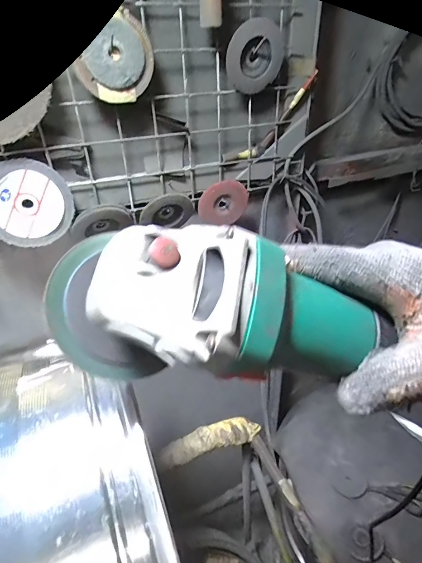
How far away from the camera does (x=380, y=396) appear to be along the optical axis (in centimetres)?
18.3

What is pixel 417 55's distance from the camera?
30.33 inches

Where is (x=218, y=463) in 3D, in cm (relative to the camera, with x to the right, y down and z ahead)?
(2.7, 65.0, 123.9)

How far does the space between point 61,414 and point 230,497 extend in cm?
115.5

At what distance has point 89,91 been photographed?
1.543 ft

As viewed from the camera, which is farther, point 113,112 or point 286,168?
point 286,168

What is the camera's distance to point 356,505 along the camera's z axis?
87.0 cm

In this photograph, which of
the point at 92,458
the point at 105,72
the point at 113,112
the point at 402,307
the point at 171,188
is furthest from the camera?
the point at 171,188

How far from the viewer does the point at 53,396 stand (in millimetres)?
283

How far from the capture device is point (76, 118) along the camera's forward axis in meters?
0.490

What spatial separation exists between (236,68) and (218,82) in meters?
0.033

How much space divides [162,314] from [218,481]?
1.260 m

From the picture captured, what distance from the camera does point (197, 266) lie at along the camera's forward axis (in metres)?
0.173

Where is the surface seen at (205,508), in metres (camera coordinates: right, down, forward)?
(-0.019, 0.775, 1.188)

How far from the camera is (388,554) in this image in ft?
2.509

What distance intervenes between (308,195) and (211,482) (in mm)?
1041

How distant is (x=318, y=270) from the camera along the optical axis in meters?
0.198

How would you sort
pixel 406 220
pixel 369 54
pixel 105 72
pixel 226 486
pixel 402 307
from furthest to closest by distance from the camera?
pixel 226 486 → pixel 406 220 → pixel 369 54 → pixel 105 72 → pixel 402 307

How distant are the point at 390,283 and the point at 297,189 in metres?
0.531

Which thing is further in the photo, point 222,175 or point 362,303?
point 222,175

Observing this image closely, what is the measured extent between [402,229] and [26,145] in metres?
0.913

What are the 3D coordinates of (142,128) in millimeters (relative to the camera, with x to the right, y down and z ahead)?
(-104, -233, 530)

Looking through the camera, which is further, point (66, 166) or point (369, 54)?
point (369, 54)
